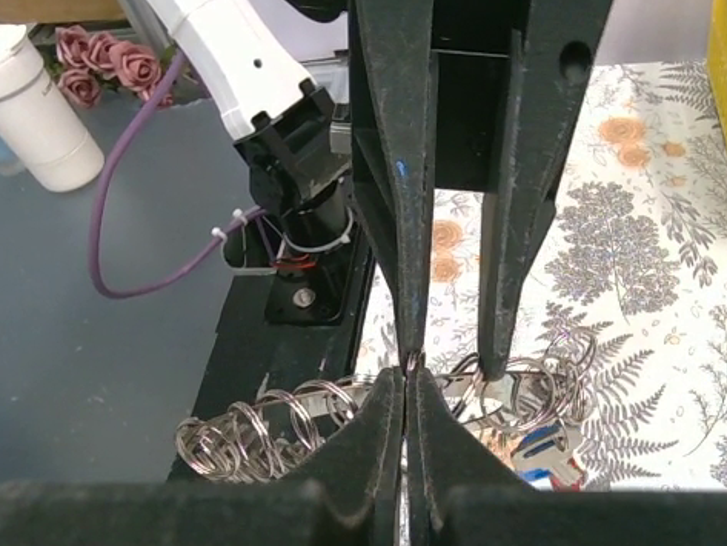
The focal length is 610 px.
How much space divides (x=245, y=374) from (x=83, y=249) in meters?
0.27

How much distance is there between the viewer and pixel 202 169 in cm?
69.7

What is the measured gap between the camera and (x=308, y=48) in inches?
31.06

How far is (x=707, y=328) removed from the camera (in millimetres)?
430

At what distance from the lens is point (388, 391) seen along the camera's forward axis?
0.12 m

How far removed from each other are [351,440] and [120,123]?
0.79 meters

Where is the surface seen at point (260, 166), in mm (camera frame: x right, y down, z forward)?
(-77, -80, 470)

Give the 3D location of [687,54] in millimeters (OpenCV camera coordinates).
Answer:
(385, -260, 697)

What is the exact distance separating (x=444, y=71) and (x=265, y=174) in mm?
335

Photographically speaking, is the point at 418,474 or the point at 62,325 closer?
the point at 418,474

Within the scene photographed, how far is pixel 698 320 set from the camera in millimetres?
436

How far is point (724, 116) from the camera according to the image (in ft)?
1.75

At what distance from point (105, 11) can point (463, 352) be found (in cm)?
73.3

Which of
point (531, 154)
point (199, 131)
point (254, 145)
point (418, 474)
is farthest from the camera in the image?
point (199, 131)

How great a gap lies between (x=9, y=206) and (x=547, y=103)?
29.14 inches

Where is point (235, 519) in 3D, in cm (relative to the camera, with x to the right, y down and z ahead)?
(-0.7, 1.3, 3.3)

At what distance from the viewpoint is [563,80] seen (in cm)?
14.2

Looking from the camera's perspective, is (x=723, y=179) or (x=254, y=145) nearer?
(x=254, y=145)

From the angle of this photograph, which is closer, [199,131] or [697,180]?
[697,180]

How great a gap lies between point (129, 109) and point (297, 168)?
448 mm

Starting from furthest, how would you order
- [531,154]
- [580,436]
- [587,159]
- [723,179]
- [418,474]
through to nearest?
[587,159], [723,179], [580,436], [531,154], [418,474]

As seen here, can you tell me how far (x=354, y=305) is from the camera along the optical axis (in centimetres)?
52.1

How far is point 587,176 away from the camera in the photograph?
1.835ft
